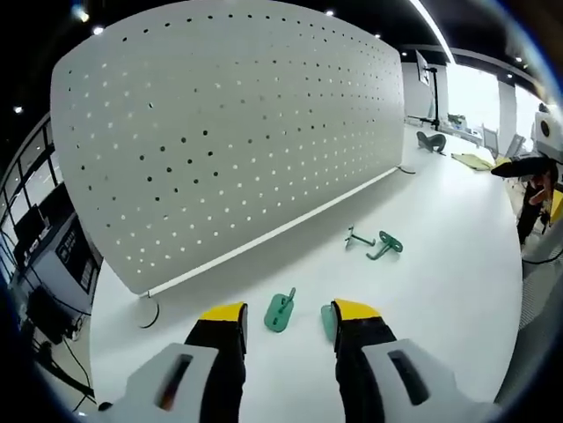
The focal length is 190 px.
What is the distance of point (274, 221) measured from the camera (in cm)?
29.1

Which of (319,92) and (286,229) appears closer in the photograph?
(319,92)

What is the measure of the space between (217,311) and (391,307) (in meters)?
0.180

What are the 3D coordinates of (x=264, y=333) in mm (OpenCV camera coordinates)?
(-23, 123, 166)

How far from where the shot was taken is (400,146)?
1.485 feet

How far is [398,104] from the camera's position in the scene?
370mm

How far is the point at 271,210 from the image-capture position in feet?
0.910

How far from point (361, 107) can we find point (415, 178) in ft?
0.876

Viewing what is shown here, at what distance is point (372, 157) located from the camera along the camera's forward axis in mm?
380

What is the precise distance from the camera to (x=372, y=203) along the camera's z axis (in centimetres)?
34.3

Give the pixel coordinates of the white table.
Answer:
(440, 291)

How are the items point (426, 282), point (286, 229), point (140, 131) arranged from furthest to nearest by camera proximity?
point (286, 229) → point (426, 282) → point (140, 131)

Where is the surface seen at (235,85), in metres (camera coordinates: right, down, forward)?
(-0.059, -0.150, 0.172)

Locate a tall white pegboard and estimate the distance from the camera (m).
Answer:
[229, 132], 0.195 m

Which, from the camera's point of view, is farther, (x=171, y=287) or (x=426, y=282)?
(x=171, y=287)

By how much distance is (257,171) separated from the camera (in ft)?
0.783

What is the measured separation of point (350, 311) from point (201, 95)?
0.766 feet

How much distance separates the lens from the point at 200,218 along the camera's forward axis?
21.8 centimetres
